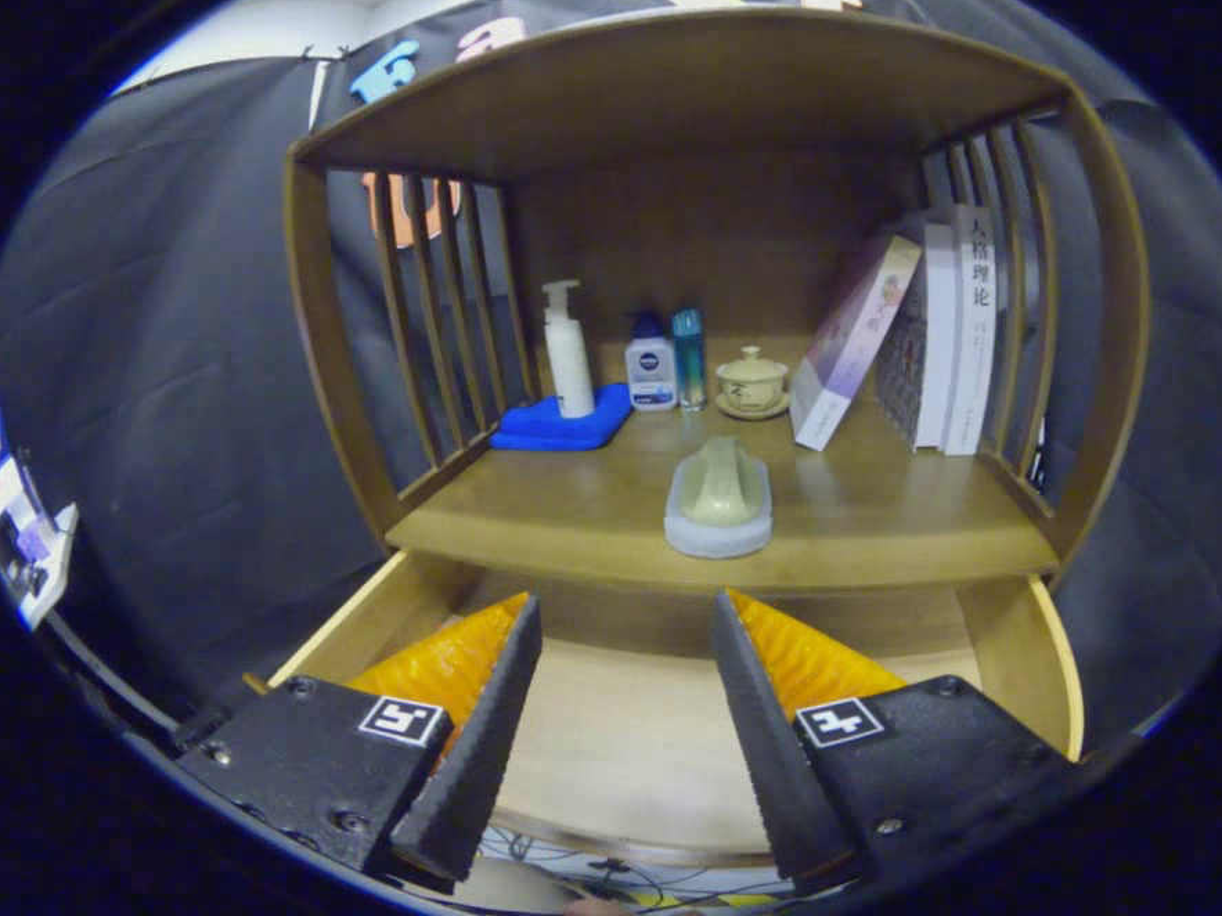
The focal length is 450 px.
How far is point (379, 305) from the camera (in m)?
0.99
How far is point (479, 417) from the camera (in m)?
0.50
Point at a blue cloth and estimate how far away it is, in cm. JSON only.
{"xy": [536, 429], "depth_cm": 48.4}
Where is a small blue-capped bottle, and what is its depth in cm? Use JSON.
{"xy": [689, 325], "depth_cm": 49.5}
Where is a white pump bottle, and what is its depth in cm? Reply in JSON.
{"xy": [566, 350], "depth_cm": 51.4}
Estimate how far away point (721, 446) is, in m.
0.32
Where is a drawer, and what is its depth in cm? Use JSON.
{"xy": [646, 685], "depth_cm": 29.4}
